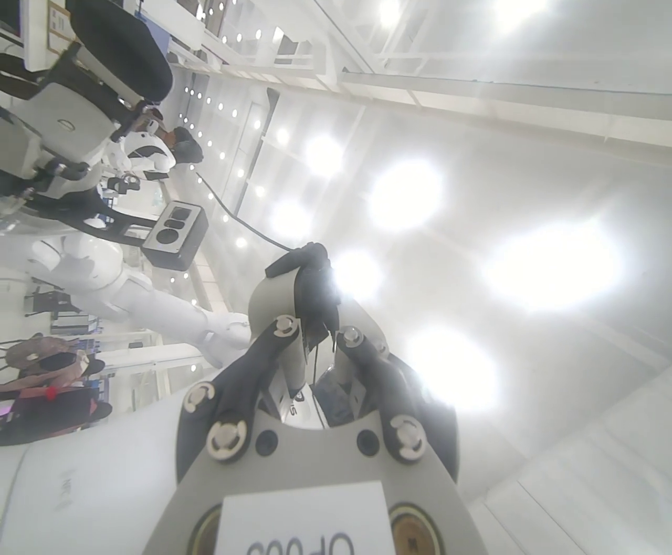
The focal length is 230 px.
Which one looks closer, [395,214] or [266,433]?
[266,433]

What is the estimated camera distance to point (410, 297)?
422.9cm

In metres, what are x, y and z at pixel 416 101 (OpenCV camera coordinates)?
(1.665, -3.121, 4.188)

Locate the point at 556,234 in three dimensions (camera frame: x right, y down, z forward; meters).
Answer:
(3.092, -0.542, 3.093)

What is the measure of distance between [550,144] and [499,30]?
1.662m

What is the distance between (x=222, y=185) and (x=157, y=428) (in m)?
7.573

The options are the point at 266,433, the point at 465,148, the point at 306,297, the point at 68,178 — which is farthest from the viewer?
the point at 465,148

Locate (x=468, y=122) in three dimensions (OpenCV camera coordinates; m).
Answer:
(2.264, -2.387, 3.653)

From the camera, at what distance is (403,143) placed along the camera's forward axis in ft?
13.793

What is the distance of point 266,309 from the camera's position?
0.394ft

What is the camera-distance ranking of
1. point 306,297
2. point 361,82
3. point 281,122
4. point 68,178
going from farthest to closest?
point 281,122 → point 361,82 → point 68,178 → point 306,297

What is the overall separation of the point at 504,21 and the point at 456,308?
391.9cm

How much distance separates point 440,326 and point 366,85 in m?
4.751

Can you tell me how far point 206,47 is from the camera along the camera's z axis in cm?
557.7

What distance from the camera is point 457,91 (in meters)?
3.487

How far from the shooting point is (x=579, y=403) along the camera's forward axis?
10.675 feet

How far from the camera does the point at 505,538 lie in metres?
3.384

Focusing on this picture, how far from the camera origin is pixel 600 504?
114.93 inches

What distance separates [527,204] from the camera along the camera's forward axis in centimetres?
323.3

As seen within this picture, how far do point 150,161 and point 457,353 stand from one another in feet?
15.536

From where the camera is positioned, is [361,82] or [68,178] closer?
[68,178]

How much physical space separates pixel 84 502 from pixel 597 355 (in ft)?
15.959

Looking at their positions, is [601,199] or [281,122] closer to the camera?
[601,199]
